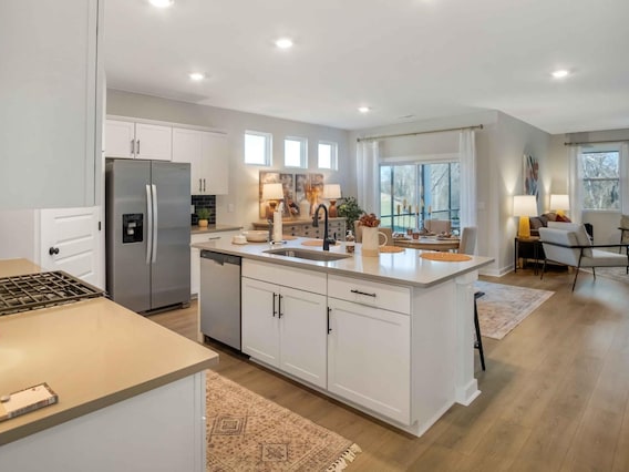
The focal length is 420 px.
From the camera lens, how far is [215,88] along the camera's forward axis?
15.6 ft

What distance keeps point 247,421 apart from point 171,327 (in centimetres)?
203

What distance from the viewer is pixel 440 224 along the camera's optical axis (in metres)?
6.31

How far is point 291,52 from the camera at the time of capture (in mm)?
3623

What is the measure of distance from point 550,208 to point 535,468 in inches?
298

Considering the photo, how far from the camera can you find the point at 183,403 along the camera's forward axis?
3.77 feet

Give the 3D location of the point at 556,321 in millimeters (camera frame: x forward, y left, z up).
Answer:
(4308, -2464, -874)

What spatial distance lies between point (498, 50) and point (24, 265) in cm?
390

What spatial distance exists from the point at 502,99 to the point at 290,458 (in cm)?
510

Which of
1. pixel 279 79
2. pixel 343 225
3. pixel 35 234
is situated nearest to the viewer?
pixel 35 234

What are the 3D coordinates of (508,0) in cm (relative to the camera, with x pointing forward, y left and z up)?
(272, -125, 152)

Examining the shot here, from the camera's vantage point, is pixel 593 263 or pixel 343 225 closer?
pixel 593 263

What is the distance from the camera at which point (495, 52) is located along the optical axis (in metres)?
3.68

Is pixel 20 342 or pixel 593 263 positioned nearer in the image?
pixel 20 342

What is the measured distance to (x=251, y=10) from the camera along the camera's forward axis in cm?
284

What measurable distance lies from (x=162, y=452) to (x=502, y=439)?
1.89 meters

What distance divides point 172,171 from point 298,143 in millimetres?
2864

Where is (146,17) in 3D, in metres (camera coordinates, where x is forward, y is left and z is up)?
(2.92, 1.17, 1.53)

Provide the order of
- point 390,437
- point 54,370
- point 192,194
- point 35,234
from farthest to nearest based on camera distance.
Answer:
point 192,194 > point 35,234 > point 390,437 > point 54,370

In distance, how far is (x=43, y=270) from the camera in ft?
7.68

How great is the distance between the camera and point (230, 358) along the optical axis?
336 cm

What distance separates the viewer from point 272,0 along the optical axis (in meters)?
2.70

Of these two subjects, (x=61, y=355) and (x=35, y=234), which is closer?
(x=61, y=355)
